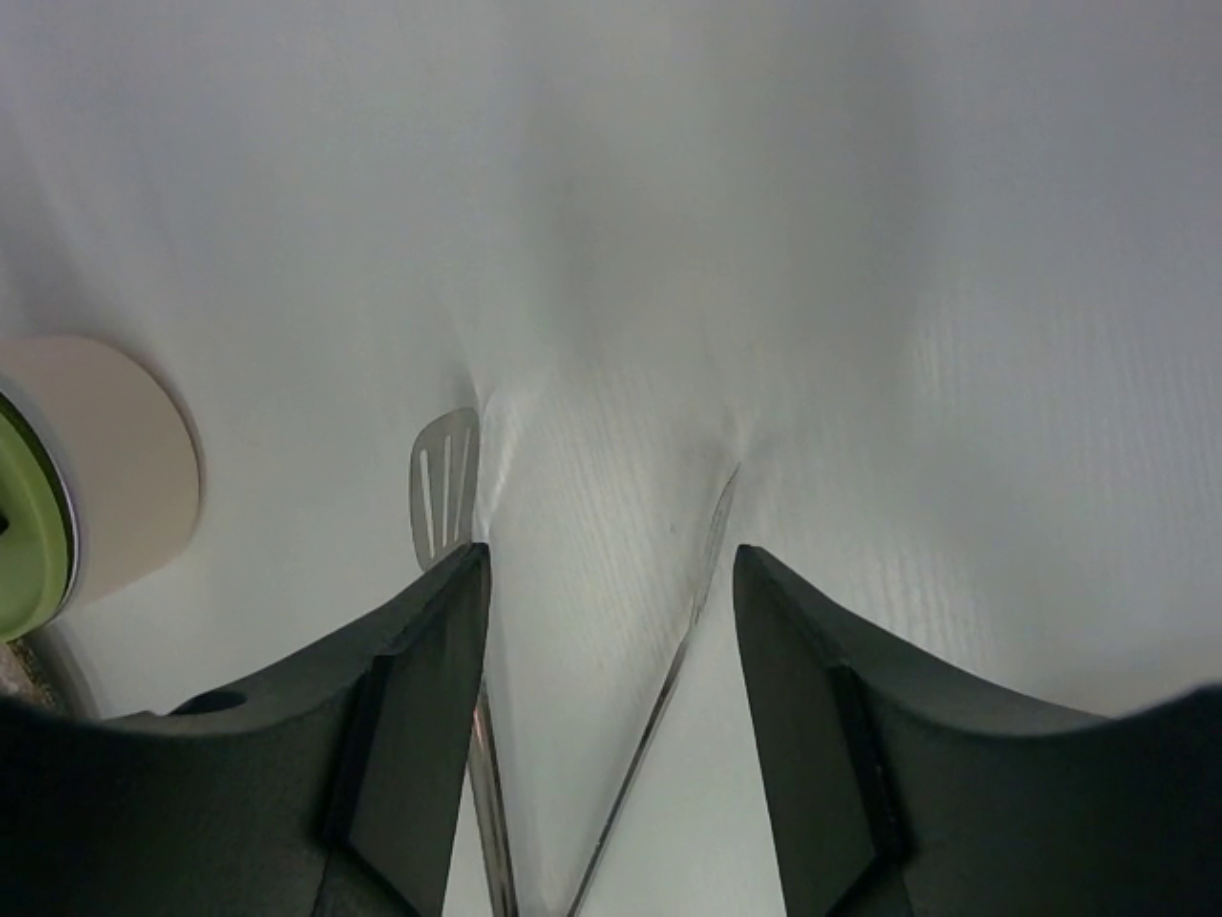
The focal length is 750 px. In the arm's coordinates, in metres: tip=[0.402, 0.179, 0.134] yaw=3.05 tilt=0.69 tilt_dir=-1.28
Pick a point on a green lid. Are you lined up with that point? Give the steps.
Green lid: at (35, 549)
Spot straight below the gripper: (717, 443)
Error right in the image ≈ -0.231 m
Error up in the image ≈ -0.034 m
Image right, in the arm's axes = (cos(yaw), sin(yaw)) = (cos(3.05), sin(3.05)) = (-0.996, 0.091)
Image up, in the arm's axes = (-sin(yaw), cos(yaw)) = (-0.091, -0.996)
Move = error right * image right + error up * image up = -0.231 * (-0.996, 0.091) + (-0.034) * (-0.091, -0.996) = (0.233, 0.013) m
Goal = tip + move = (0.402, 0.179) + (0.233, 0.013) = (0.635, 0.192) m
Length of the move = sqrt(0.233^2 + 0.013^2) = 0.233 m
Lined up (within 0.02 m)? 0.233 >= 0.02, so no
